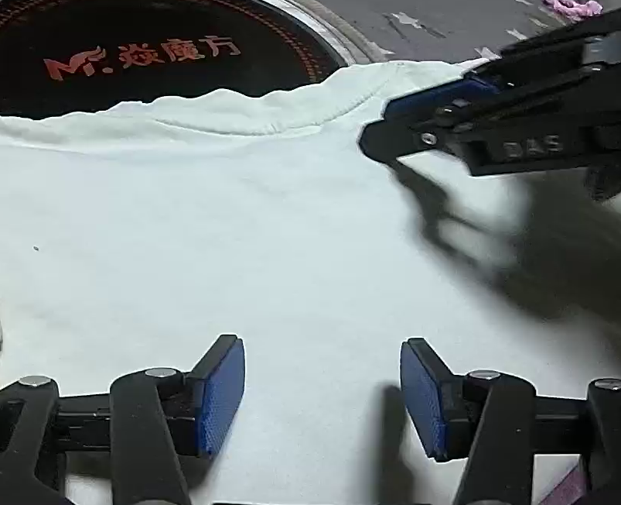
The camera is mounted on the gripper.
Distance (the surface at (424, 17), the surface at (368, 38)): 9.2 centimetres.
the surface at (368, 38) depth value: 37.2 centimetres.
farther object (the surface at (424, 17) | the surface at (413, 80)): The surface at (424, 17).
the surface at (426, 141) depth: 23.6 centimetres.
